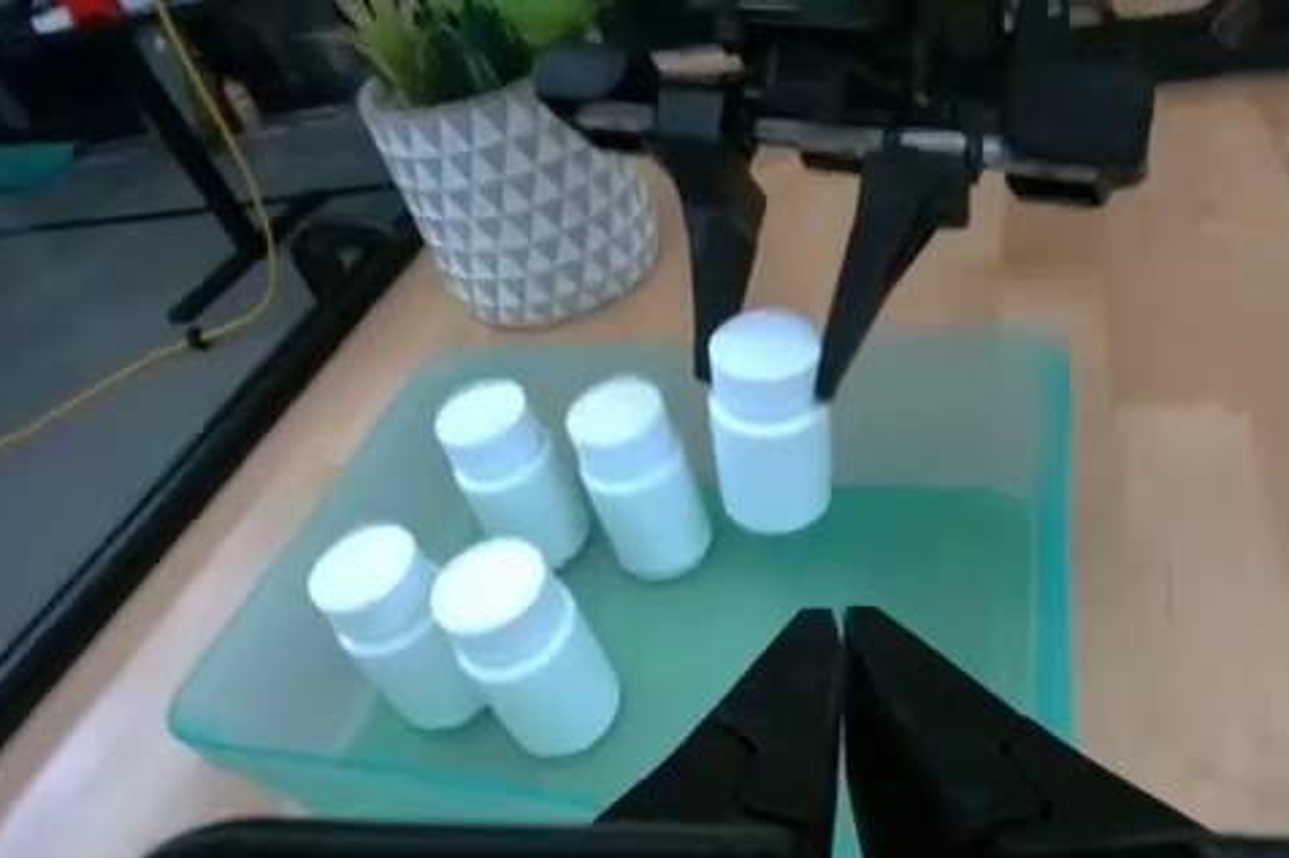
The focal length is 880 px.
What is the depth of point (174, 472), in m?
0.437
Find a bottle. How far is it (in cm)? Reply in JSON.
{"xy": [534, 661], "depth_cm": 26.0}
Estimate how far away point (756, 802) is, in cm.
6.0
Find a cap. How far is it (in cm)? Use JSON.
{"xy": [767, 339], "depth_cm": 27.8}
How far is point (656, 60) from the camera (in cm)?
27.7
